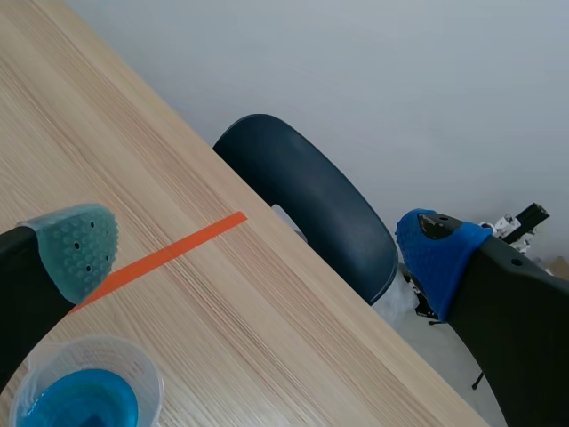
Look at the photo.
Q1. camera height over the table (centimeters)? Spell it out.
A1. thirty-eight centimetres

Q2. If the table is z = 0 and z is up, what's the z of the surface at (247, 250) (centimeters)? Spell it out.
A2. zero centimetres

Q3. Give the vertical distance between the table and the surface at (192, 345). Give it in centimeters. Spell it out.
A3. zero centimetres

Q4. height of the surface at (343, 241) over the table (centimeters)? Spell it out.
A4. two centimetres

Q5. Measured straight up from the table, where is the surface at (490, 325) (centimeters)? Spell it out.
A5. thirty-four centimetres

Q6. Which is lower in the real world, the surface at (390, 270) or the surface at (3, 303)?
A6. the surface at (390, 270)

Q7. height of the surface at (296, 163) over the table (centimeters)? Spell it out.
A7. five centimetres

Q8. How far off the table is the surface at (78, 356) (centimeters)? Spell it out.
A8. six centimetres

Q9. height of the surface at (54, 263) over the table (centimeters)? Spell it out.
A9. twenty-nine centimetres

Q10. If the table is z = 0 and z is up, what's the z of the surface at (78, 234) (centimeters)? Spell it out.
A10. twenty-nine centimetres

